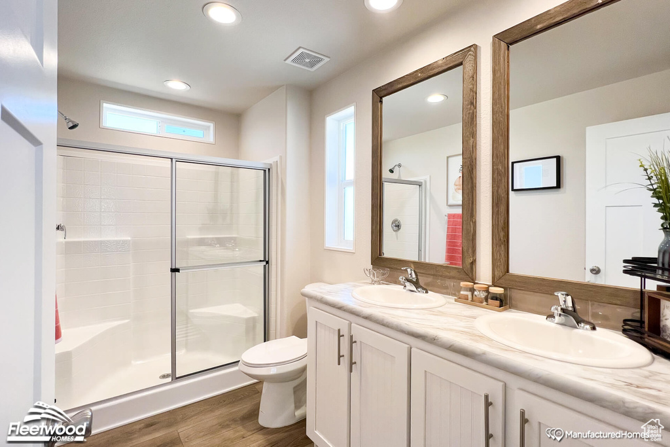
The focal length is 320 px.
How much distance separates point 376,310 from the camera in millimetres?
1448

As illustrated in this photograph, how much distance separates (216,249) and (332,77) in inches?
66.4

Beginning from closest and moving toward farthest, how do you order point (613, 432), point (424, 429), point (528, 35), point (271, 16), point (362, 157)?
point (613, 432)
point (424, 429)
point (528, 35)
point (271, 16)
point (362, 157)

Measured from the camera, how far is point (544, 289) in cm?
139

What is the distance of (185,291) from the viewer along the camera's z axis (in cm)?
256

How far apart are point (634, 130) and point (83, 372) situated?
340 centimetres

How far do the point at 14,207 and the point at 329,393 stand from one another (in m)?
1.59

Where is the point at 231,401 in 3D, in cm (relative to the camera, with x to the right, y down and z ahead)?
(-75, 130, 238)

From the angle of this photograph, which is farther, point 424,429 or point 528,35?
point 528,35

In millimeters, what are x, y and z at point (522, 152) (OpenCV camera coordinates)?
(855, -325, 1479)

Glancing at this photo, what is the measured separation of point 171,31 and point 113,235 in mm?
1636

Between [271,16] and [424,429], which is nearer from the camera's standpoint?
[424,429]

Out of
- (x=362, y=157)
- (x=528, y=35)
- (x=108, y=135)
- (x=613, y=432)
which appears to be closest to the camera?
(x=613, y=432)

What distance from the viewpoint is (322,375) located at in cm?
172

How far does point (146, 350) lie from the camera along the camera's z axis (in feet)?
8.78

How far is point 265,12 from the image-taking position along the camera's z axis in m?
1.83

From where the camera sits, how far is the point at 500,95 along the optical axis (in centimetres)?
153

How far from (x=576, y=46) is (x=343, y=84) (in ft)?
5.05

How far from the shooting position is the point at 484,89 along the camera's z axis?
162cm

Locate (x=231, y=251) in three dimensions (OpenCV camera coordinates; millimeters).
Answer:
(-888, 241, 2777)

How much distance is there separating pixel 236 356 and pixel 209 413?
576 millimetres

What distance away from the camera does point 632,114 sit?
1189 millimetres

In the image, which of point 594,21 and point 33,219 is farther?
point 594,21
